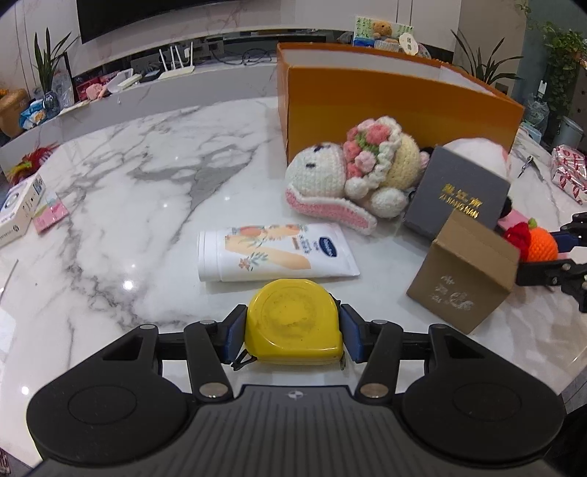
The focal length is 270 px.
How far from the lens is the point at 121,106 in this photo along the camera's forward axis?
1159mm

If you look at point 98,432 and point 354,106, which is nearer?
point 98,432

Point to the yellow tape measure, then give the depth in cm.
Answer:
(294, 323), 13.5 cm

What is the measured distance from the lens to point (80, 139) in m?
0.414

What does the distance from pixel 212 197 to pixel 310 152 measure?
0.356ft

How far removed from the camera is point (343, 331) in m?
0.130

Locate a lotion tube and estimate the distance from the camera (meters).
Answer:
(272, 253), 0.183 meters

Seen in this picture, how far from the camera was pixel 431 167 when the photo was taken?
196 mm

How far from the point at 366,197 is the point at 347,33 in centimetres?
168.9

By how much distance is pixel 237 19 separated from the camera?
3.723 feet

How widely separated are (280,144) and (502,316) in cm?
31.5

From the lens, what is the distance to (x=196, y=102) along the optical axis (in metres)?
1.262

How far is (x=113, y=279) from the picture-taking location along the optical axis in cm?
19.1

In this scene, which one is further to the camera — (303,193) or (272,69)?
(272,69)

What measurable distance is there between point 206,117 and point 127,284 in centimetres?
33.5

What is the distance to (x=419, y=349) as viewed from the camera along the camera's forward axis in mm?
90

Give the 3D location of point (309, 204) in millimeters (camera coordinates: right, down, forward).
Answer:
(11, -33, 224)

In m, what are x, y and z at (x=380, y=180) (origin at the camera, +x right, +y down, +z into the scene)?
(0.064, -0.049, 0.197)

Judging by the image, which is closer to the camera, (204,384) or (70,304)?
(204,384)
